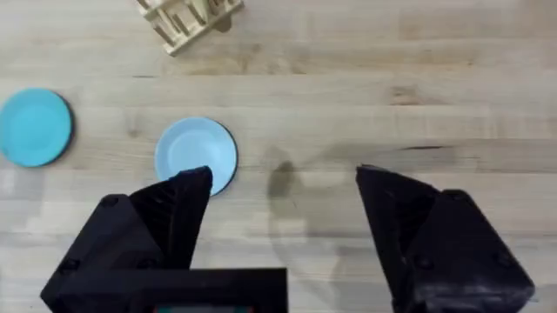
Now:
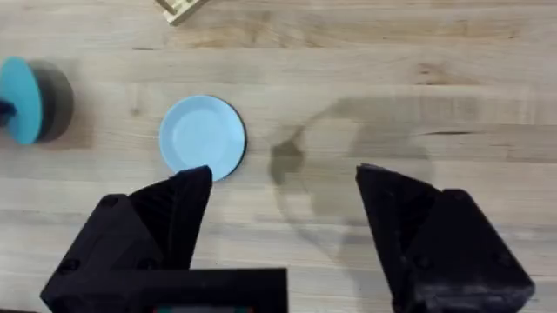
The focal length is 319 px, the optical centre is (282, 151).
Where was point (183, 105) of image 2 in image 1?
[178, 126]
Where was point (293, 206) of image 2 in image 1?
[282, 220]
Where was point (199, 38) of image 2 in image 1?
[195, 67]
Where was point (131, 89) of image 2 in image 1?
[130, 113]
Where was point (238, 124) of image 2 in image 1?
[230, 143]
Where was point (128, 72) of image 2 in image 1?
[128, 98]
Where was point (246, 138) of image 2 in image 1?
[238, 156]
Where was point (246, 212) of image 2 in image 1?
[237, 227]
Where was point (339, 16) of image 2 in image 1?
[320, 47]
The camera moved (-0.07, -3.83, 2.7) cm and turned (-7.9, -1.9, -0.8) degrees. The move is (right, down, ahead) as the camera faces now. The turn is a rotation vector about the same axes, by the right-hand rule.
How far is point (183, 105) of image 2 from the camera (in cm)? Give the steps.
Same point in image 1: (178, 126)
Lens distortion: small
Without the rotation = (178, 126) rotated by (7.9, 1.9, 0.8) degrees = (188, 80)
Shift in y = 80 − 105 = -25 px
Pixels from centre = 80 − 151 = -71 px
Depth = (focal length × move down − pixels from centre × move ahead) ÷ shift = (319 × (-3.83) − (-71) × 2.7) ÷ (-25) = (-1221.77 − (-191.7)) ÷ (-25) = -1030.07 ÷ (-25) = 41.2 cm
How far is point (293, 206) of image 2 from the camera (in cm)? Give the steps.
Same point in image 1: (282, 220)
Lens distortion: small
Without the rotation = (282, 220) rotated by (7.9, 1.9, 0.8) degrees = (292, 175)
Shift in y = 175 − 206 = -31 px
Pixels from centre = 175 − 151 = 24 px
Depth = (focal length × move down − pixels from centre × move ahead) ÷ shift = (319 × (-3.83) − 24 × 2.7) ÷ (-31) = (-1221.77 − 64.8) ÷ (-31) = -1286.57 ÷ (-31) = 41.5 cm
